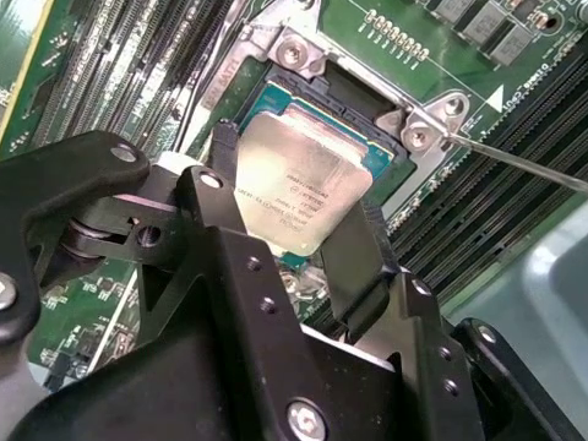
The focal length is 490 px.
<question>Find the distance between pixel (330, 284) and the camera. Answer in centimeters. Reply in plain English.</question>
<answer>From the lens, pixel (330, 284) is about 14.8 centimeters away.</answer>
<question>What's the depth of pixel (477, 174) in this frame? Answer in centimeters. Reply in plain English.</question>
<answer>Pixel (477, 174) sits 16.3 centimeters from the camera.</answer>
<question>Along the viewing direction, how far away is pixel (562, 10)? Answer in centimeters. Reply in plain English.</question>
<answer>Along the camera's viewing axis, pixel (562, 10) is 13.8 centimeters out.</answer>
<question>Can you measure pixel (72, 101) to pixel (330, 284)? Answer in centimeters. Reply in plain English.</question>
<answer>A string stretched from pixel (72, 101) to pixel (330, 284) would measure 9.5 centimeters.</answer>
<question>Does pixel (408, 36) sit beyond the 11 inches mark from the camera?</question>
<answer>nope</answer>
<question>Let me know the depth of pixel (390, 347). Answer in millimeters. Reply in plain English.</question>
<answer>The z-distance from the camera to pixel (390, 347) is 104 millimeters.</answer>
